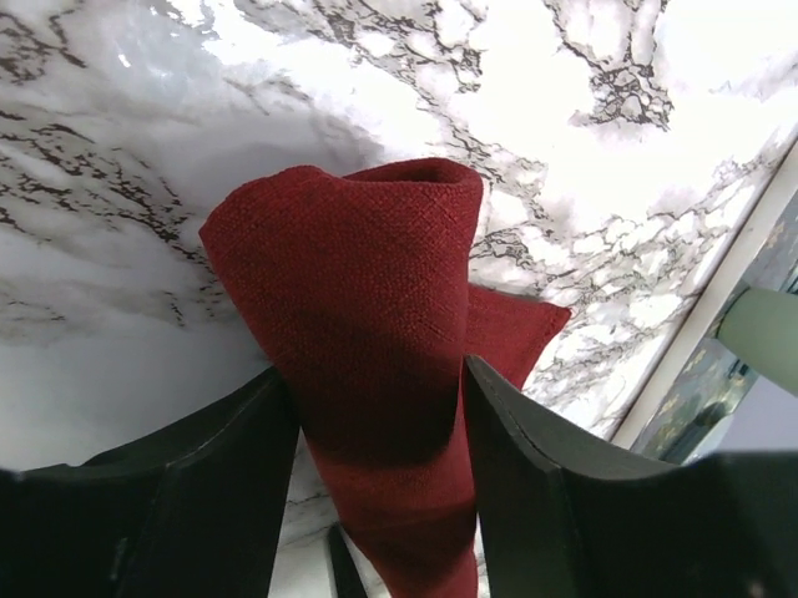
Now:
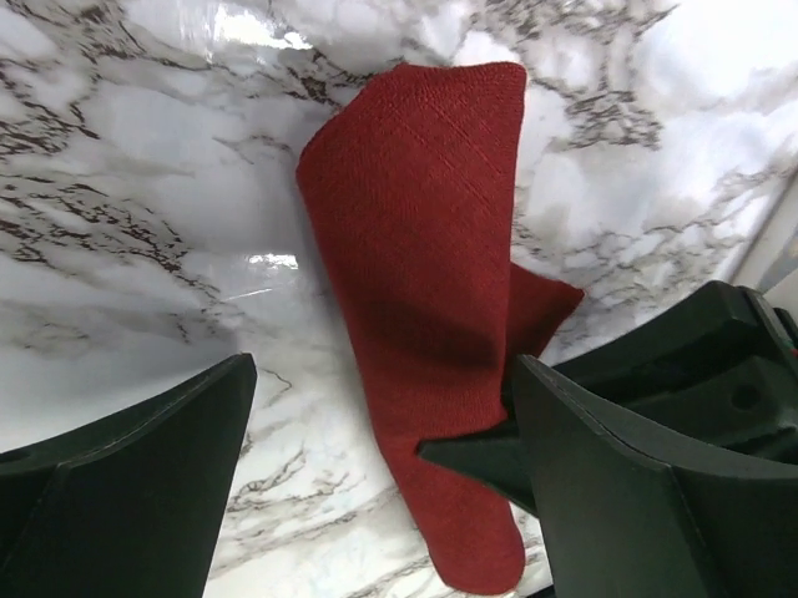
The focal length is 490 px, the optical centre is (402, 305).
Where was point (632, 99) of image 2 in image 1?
[652, 74]
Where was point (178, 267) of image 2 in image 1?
[176, 236]
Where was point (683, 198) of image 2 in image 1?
[684, 185]
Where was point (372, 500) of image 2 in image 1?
hidden
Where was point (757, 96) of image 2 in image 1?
[757, 82]
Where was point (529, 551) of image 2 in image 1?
hidden
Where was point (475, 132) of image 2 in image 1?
moved
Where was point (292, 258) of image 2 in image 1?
hidden
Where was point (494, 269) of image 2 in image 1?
moved
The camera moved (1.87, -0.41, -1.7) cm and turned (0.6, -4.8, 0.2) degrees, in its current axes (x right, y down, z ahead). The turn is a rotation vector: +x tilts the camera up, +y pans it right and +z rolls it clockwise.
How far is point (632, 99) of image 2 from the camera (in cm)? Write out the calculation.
Match in image 1: (652, 74)
Lens distortion: small
Without the rotation = (652, 74) rotated by (-0.6, 4.8, -0.2) degrees = (704, 68)
Parallax in x = 704 − 632 = 72 px
Pixels from centre = 704 − 402 = 302 px
Depth = (focal length × move right − pixels from centre × move ahead) ÷ parallax = (490 × 1.87 − 302 × (-1.7)) ÷ 72 = (916.3 − (-513.4)) ÷ 72 = 1429.7 ÷ 72 = 19.9 cm
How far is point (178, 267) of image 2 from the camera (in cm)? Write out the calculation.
Match in image 1: (176, 236)
Lens distortion: small
Without the rotation = (176, 236) rotated by (-0.6, 4.8, -0.2) degrees = (224, 244)
Parallax in x = 224 − 178 = 46 px
Pixels from centre = 224 − 402 = -178 px
Depth = (focal length × move right − pixels from centre × move ahead) ÷ parallax = (490 × 1.87 − (-178) × (-1.7)) ÷ 46 = (916.3 − 302.6) ÷ 46 = 613.7 ÷ 46 = 13.3 cm
